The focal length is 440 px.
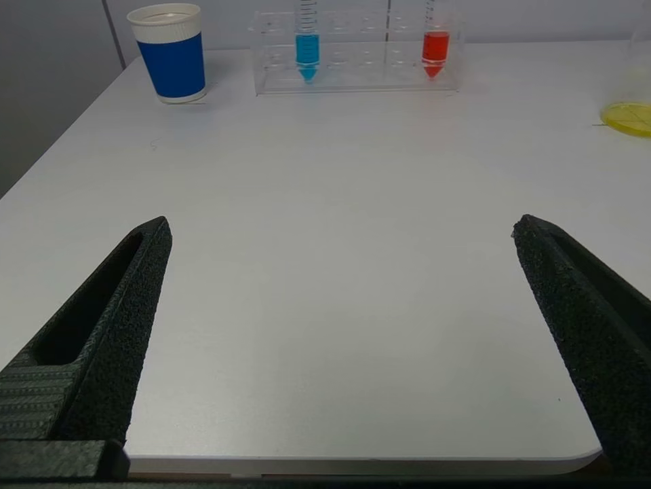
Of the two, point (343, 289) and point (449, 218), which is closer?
point (343, 289)

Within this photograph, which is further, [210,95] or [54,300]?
[210,95]

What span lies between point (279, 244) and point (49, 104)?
0.682 m

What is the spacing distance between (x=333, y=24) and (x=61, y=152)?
1.361ft

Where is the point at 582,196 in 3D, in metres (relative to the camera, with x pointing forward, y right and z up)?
(0.360, 0.209, 0.039)

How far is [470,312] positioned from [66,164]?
1.282 feet

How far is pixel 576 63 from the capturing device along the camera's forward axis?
583 mm

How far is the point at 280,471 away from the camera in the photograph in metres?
0.214

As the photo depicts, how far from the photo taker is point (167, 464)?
214 mm

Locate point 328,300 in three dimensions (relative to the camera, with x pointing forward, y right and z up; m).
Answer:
(0.283, 0.002, -0.036)

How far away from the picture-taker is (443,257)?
0.310 meters

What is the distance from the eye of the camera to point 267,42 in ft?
1.790

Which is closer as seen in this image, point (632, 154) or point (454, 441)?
point (454, 441)

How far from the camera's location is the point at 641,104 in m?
0.432

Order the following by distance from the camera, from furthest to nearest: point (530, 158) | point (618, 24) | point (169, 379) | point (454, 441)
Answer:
point (618, 24) > point (530, 158) > point (169, 379) > point (454, 441)

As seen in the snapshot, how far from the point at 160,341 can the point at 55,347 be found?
0.642 feet

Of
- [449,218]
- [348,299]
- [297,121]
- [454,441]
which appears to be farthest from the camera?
[297,121]

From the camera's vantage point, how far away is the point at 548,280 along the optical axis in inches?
4.15

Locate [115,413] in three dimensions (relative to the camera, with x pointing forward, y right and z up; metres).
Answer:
(0.082, -0.040, -0.032)

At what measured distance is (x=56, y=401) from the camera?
65 mm

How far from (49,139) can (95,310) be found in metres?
0.896

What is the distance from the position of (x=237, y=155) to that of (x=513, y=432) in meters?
0.324

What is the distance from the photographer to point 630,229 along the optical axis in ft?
1.077
